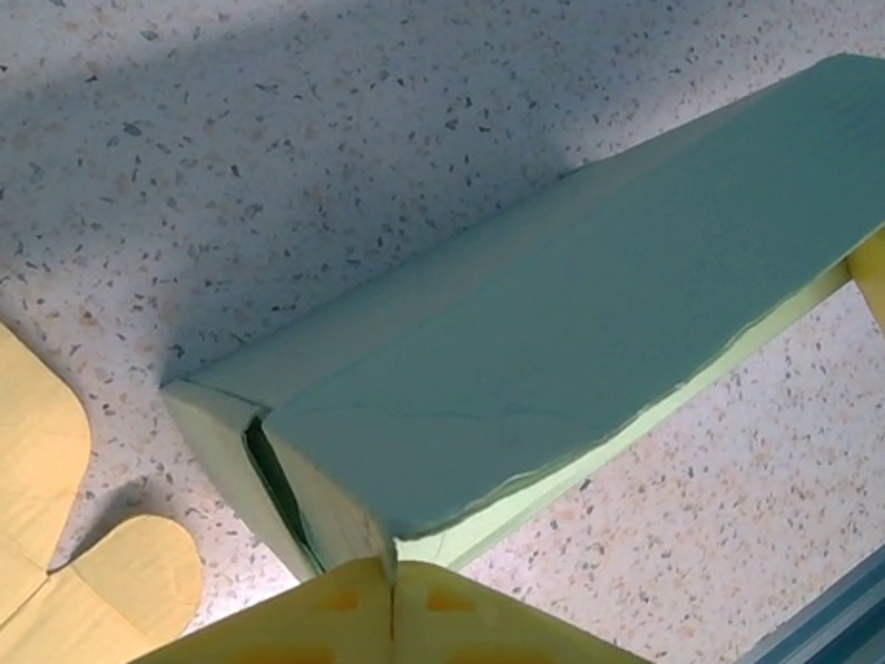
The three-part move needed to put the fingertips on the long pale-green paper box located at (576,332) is 2.8 centimetres right, 2.0 centimetres up and 3.5 centimetres forward.
